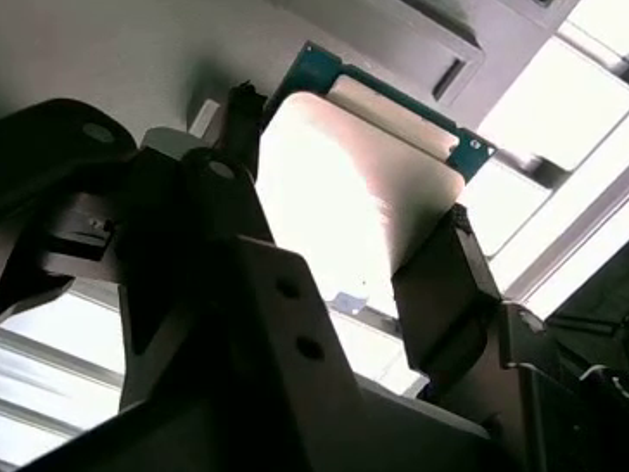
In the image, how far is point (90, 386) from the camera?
0.271 m

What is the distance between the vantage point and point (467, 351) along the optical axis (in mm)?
126

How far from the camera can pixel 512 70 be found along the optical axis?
0.193 metres

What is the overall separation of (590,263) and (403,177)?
124 mm

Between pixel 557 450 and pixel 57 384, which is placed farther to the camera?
pixel 57 384

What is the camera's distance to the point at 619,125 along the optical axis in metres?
0.212

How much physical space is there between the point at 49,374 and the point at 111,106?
0.408ft

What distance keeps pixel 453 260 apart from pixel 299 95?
0.046 metres

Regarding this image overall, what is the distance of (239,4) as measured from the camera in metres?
0.179

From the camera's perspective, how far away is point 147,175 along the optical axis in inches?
4.47

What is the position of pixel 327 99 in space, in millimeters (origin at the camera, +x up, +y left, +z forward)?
(28, -3, 140)

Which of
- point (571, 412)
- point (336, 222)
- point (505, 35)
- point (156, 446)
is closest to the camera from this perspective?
point (156, 446)

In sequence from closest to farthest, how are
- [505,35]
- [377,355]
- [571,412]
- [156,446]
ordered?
[156,446] → [571,412] → [505,35] → [377,355]

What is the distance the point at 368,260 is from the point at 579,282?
0.121 meters

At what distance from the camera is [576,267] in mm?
243

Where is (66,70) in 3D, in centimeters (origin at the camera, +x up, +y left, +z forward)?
(4.7, 7.0, 18.8)

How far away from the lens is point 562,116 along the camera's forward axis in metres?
0.210

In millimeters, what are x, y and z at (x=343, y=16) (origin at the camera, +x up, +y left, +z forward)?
(55, -7, 173)

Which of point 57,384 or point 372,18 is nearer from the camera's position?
point 372,18

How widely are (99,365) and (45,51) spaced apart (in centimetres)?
13.0

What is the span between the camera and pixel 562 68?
200 mm

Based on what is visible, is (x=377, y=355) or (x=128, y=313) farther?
(x=377, y=355)

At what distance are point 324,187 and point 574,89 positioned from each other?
10.0 centimetres
